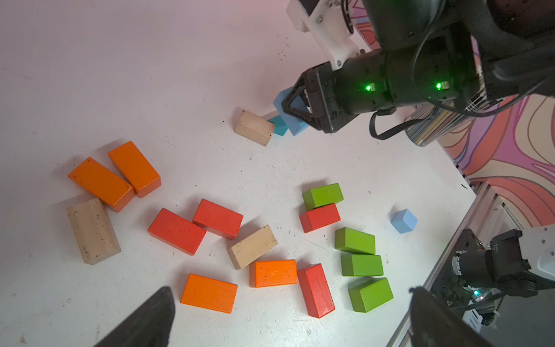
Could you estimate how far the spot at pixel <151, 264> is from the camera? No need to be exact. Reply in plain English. Depth: 12 inches.
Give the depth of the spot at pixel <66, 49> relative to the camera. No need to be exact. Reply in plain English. Estimated at 14 inches.
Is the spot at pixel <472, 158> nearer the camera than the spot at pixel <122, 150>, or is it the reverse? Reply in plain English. The closer one is the spot at pixel <122, 150>.
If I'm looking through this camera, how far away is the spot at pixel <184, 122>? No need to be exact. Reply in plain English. Around 15 inches.
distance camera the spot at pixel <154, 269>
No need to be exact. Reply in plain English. 12 inches or so.
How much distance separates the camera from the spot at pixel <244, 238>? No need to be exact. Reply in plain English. Approximately 14 inches.
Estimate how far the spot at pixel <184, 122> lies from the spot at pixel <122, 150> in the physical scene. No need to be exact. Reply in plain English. ~4 inches
